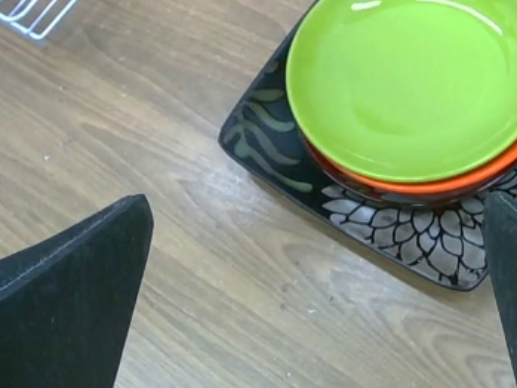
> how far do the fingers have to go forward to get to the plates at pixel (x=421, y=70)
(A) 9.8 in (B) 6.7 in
B
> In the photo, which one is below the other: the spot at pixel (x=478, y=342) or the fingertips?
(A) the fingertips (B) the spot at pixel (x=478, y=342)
B
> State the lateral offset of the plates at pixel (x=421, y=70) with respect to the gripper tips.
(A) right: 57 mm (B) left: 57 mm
A
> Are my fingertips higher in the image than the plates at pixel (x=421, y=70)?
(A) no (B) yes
A
